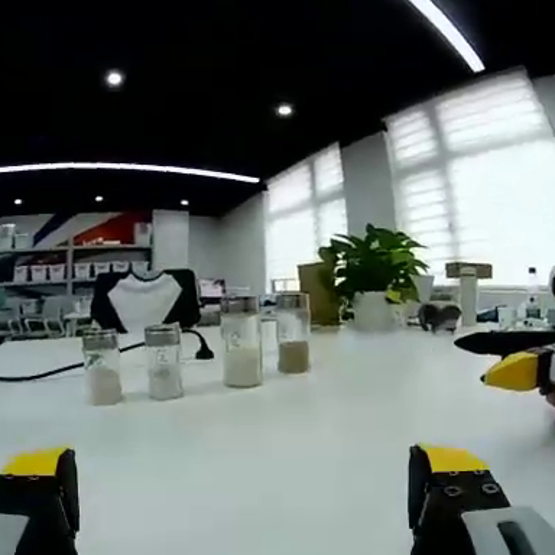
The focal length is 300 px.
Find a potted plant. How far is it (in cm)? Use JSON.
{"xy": [375, 269], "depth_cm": 92.4}
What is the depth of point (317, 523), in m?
0.134
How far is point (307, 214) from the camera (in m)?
3.622
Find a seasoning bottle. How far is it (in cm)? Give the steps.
Location: (240, 321)
Edge pixels: (225, 342), (261, 341)
Size in the image = sqrt((261 - 225)^2 + (342 - 341)^2) = 36 px
Real size: about 4.7 cm
Distance from the camera = focal length * real size / size in the image = 300 * 4.7 / 36 = 39.2 cm
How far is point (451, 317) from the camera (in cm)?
75.6
